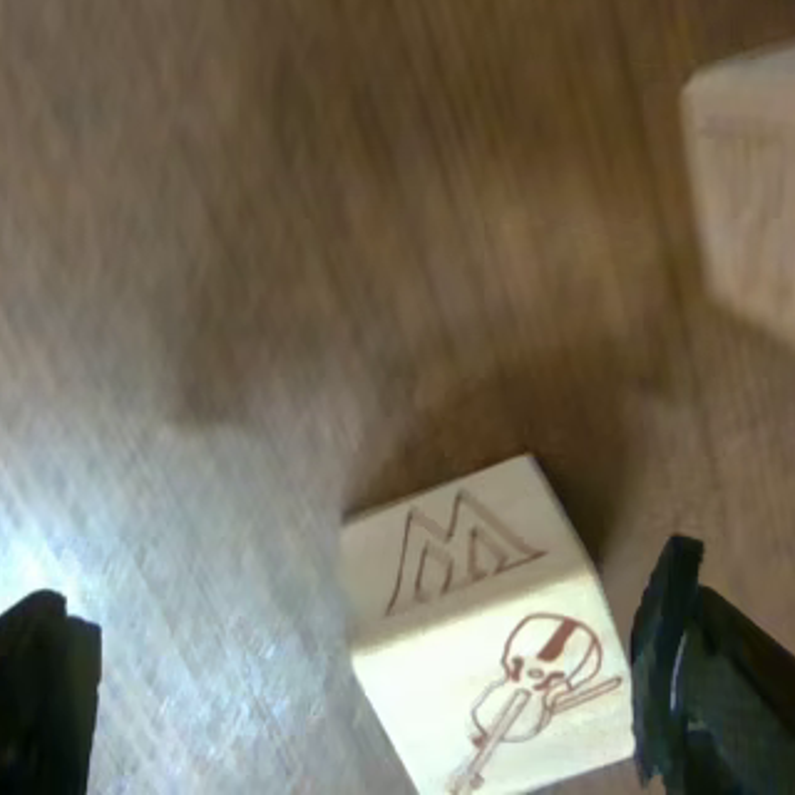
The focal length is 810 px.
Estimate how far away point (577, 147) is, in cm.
10.6
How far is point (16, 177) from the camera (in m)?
0.11
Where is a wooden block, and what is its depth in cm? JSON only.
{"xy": [488, 654], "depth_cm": 10.1}
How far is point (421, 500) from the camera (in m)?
0.12
